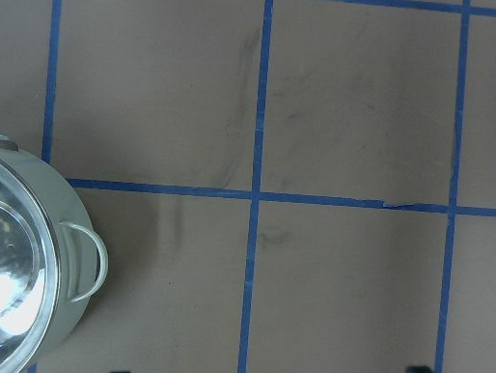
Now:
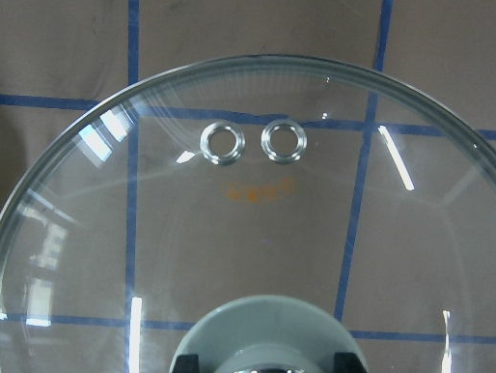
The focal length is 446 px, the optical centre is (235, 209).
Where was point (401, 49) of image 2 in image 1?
[474, 148]
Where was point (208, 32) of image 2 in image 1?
[319, 135]
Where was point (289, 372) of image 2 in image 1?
out of view
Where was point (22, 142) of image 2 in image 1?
[159, 224]
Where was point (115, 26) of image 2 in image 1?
[244, 131]
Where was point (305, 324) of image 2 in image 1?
out of view
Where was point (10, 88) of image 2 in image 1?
[154, 179]
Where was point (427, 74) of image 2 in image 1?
out of view
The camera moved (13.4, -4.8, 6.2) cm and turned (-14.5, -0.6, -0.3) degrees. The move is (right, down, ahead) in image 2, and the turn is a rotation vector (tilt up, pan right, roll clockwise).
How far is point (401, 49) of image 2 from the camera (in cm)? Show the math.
Match in image 1: (474, 148)
Lens distortion: small
Corrected for the turn = (474, 148) rotated by (14.5, 0.6, 0.3) degrees = (498, 27)
Disparity in x = 498 - 401 = 97 px
Pixels from centre = 498 - 235 = 263 px
Depth = (focal length * move right - pixels from centre * move ahead) / disparity = (446 * 13.4 - 263 * 6.2) / 97 = (5976.4 - 1630.6) / 97 = 4345.8 / 97 = 44.8 cm
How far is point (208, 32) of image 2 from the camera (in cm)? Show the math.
Match in image 1: (319, 135)
Lens distortion: small
Corrected for the turn = (319, 135) rotated by (14.5, 0.6, 0.3) degrees = (331, 11)
Disparity in x = 331 - 208 = 123 px
Pixels from centre = 331 - 235 = 96 px
Depth = (focal length * move right - pixels from centre * move ahead) / disparity = (446 * 13.4 - 96 * 6.2) / 123 = (5976.4 - 595.2) / 123 = 5381.2 / 123 = 43.7 cm
